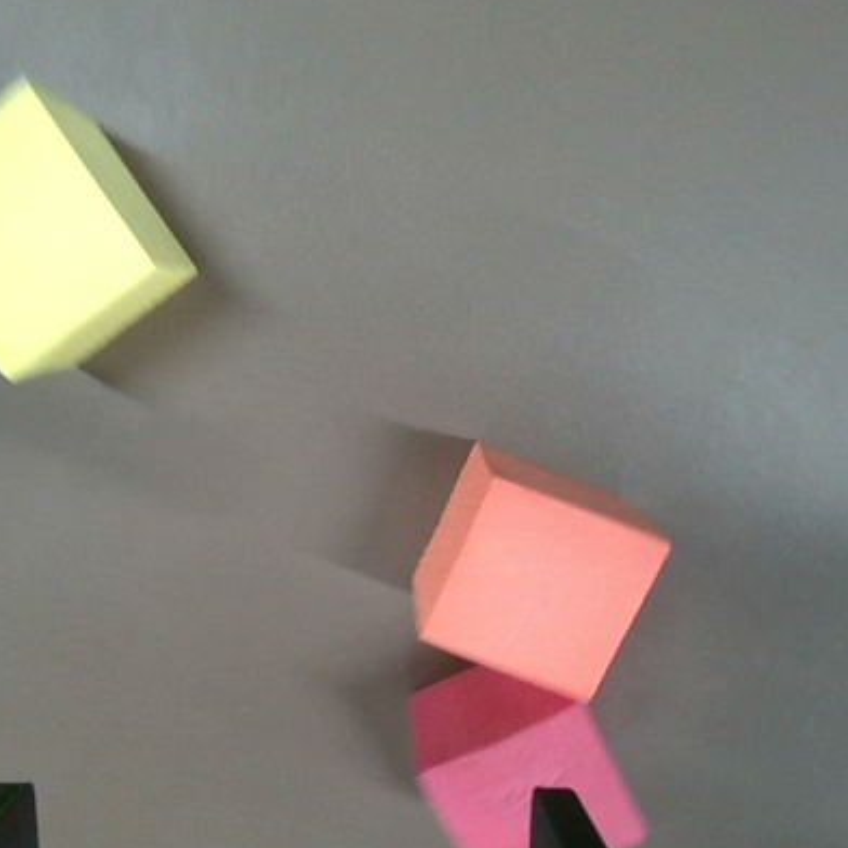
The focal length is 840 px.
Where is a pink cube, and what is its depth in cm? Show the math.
Position in the image: (494, 736)
Opposite edges: (435, 814), (597, 733)
Size in pixels = √((597 - 435)² + (814 - 733)²) = 181 px
Real size ≈ 6.3 cm
Depth = focal length × real size / size in pixels = 840 × 6.3 / 181 = 29.2 cm
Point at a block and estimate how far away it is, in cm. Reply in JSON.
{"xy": [22, 217], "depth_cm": 24.6}
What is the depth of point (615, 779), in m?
0.290
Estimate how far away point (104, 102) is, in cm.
29.1
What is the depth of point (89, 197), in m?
0.244
